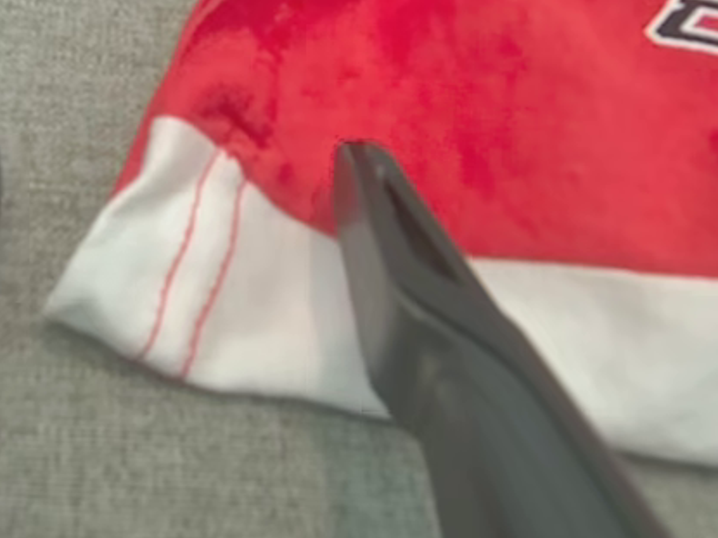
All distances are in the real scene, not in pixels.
* **direct distance the point at (668, 402)–the point at (270, 504):** 4.6 cm.
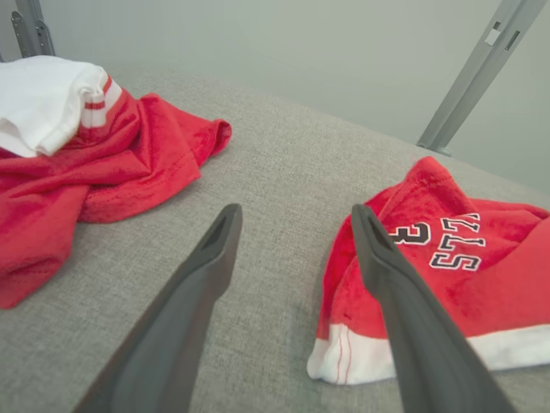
* **direct distance the point at (209, 81)–the garment at (494, 276):** 33.2 cm.
